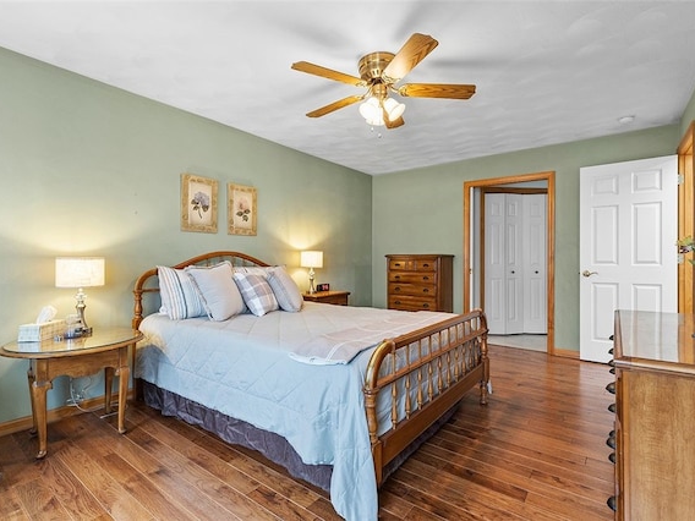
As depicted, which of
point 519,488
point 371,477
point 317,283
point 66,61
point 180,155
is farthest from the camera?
point 317,283

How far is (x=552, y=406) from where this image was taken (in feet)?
9.32

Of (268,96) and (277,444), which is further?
(268,96)

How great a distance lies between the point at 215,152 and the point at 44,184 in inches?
57.5

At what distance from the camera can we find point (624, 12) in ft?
6.64

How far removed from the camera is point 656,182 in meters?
3.66

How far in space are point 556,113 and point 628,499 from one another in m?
3.28

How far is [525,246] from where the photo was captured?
5.81m

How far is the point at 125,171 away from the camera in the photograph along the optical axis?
2.99m

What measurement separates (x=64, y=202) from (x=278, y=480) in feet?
8.00

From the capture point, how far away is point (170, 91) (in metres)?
2.97

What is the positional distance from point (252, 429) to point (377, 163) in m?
3.96

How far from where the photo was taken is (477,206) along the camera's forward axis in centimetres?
533

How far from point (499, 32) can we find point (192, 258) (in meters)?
2.99

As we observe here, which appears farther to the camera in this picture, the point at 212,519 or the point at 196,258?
the point at 196,258

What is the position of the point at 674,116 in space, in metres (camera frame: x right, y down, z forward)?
(3.13, -1.38, 3.52)

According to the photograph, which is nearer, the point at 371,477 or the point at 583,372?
the point at 371,477

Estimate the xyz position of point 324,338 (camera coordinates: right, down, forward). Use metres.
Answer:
(-0.12, 0.41, 1.91)

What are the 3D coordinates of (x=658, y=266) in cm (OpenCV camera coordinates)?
(310, 6, 366)

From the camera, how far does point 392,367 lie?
181cm

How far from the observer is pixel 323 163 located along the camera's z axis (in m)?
4.95

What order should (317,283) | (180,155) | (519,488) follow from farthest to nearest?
(317,283)
(180,155)
(519,488)

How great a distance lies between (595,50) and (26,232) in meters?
3.98
